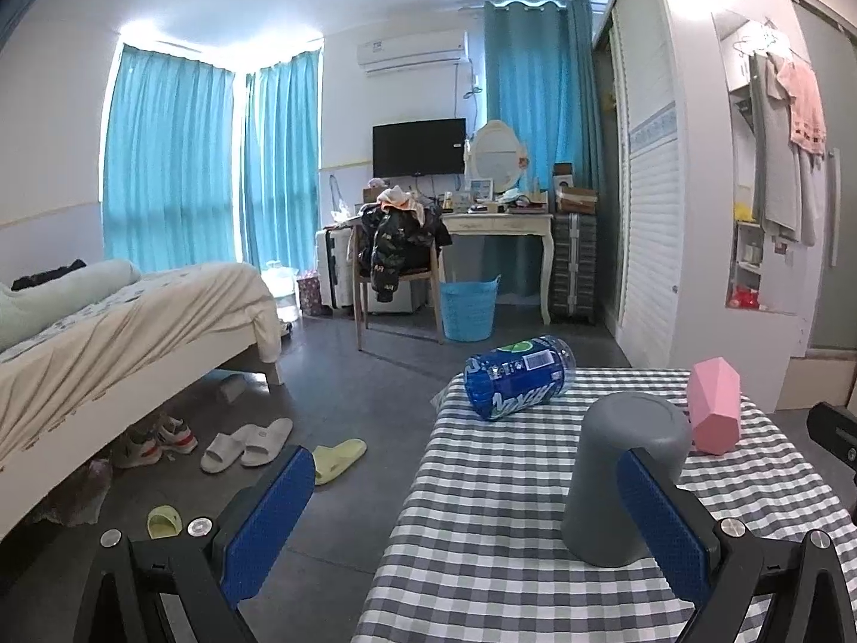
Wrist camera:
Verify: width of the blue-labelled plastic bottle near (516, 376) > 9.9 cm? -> no
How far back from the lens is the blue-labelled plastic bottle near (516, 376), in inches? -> 14.2 in
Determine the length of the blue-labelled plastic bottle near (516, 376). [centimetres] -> 12.2 cm
